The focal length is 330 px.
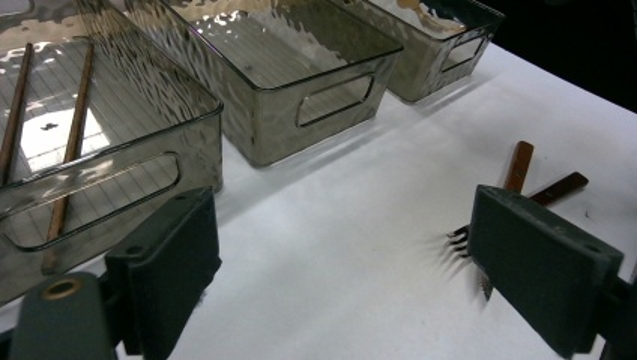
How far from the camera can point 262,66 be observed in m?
0.362

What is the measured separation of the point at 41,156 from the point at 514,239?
0.294 m

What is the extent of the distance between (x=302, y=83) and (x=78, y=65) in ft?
0.784

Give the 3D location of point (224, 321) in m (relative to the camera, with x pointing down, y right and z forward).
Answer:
(0.081, -0.054, 0.185)

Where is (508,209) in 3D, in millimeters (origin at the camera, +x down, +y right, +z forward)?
(7, 48, 82)

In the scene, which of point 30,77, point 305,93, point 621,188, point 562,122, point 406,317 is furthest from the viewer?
point 562,122

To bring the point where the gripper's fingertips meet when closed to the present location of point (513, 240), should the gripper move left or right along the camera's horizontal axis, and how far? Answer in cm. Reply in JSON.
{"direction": "right", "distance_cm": 3.9}

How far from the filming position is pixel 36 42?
0.317m

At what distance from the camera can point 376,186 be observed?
27.5 cm

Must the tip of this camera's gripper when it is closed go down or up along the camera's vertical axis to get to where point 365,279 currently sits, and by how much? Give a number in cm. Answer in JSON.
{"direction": "down", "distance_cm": 5.9}

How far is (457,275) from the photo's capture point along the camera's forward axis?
9.10 inches

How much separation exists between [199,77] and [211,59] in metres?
0.037

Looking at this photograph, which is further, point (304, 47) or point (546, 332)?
point (304, 47)

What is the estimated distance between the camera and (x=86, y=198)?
21.9 centimetres

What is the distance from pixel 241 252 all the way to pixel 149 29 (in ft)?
0.813

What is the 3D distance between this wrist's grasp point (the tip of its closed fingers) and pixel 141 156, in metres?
0.119

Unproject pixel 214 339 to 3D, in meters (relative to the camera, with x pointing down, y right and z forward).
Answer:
(0.088, -0.057, 0.178)

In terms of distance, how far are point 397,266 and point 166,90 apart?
21.4 centimetres

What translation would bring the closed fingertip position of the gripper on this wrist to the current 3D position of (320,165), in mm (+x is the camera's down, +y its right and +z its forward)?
(-20, -8, 167)

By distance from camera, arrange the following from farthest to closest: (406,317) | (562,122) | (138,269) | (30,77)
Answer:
1. (562,122)
2. (30,77)
3. (406,317)
4. (138,269)

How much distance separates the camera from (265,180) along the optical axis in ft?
0.851

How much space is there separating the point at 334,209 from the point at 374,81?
12.2 centimetres

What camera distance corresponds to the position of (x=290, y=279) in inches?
8.21

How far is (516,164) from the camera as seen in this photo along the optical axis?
310 mm

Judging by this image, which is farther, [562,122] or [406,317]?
[562,122]

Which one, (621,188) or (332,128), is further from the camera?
(621,188)

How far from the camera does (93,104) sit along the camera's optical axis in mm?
277
